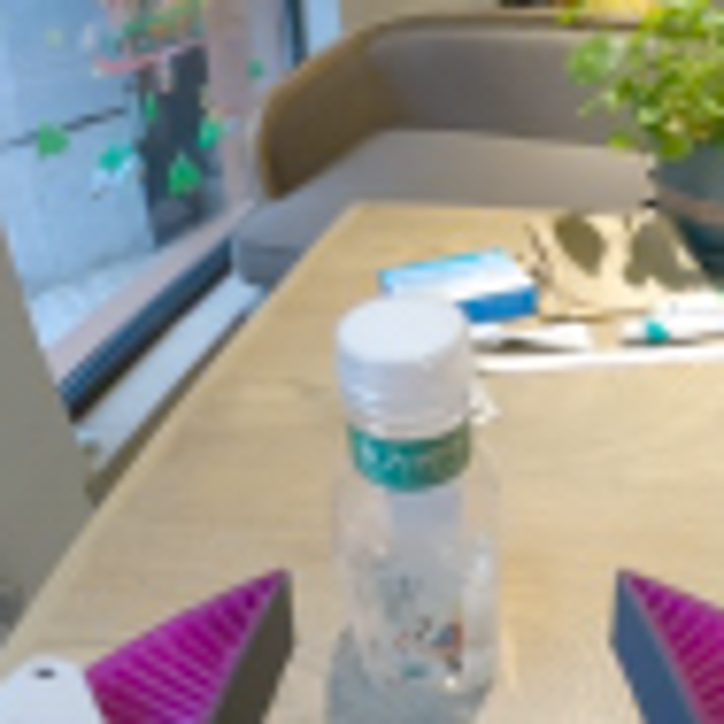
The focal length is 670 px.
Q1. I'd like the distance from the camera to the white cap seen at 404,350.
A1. 188 millimetres

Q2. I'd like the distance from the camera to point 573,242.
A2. 515 millimetres

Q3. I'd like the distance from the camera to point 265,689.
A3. 128 millimetres

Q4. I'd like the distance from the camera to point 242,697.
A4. 114 millimetres

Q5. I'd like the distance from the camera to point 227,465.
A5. 400 millimetres

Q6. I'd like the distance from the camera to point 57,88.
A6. 1007 millimetres

